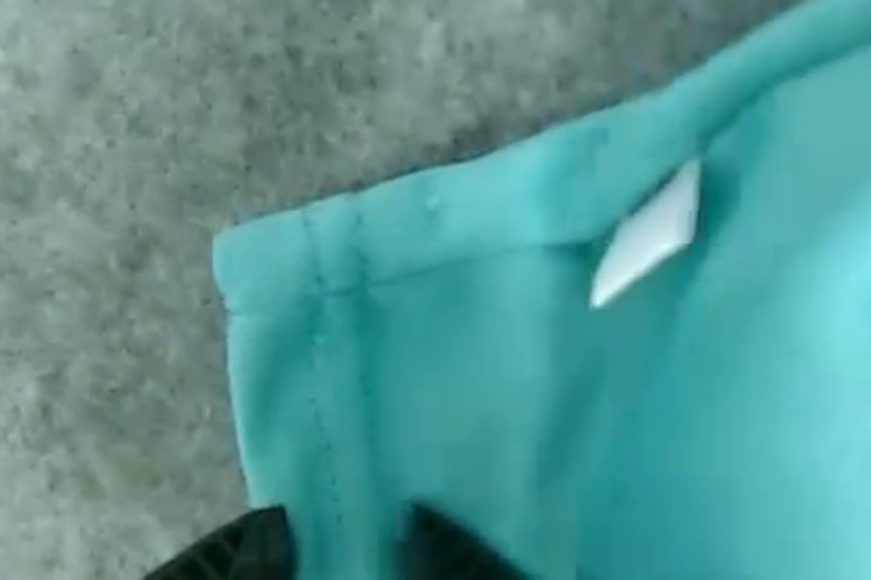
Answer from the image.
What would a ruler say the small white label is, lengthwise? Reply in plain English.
1.8cm or so.
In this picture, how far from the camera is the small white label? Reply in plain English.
The depth is 11.5cm.
